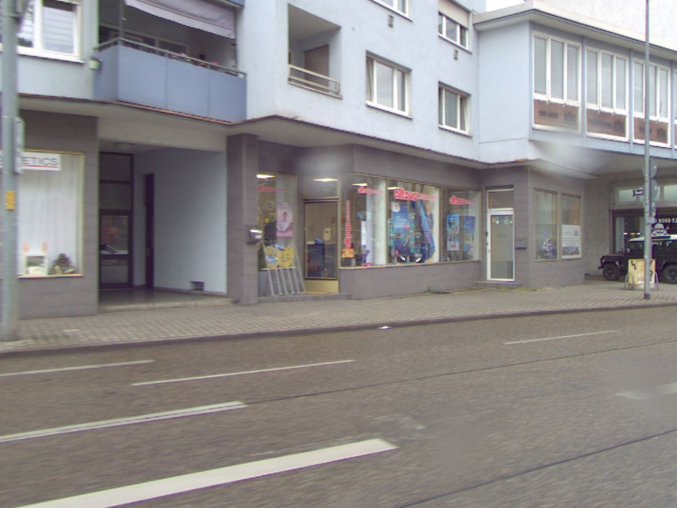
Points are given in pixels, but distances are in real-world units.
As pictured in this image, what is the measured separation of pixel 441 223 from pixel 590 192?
13021mm

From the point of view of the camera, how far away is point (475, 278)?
20516 mm

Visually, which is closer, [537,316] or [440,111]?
[537,316]

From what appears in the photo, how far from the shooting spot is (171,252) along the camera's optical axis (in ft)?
49.2

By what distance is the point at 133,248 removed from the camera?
1625cm

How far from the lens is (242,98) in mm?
13191

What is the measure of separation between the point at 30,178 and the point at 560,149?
18693 mm

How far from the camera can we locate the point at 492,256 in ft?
74.9

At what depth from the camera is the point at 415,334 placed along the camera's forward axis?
9.88 metres

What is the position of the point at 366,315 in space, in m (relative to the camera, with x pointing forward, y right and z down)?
(12.09, 0.56, 1.21)

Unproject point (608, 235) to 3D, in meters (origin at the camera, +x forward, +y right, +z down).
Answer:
(30.50, 13.41, -0.91)

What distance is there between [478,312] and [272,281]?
16.5 ft

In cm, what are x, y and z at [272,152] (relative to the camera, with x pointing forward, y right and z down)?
(1474, -170, -249)

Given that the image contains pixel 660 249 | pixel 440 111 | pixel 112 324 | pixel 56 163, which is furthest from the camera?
pixel 660 249

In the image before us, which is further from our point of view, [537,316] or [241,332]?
[537,316]

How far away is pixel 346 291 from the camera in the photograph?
15.2 metres

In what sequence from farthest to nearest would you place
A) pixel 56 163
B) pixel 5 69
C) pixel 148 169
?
1. pixel 148 169
2. pixel 56 163
3. pixel 5 69

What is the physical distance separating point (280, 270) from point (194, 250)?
2.24 metres

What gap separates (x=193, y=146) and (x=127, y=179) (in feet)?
9.70

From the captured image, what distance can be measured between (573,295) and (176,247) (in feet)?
35.8

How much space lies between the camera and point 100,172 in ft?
51.7

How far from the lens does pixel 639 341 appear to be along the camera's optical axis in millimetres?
9052

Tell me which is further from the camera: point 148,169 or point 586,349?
point 148,169
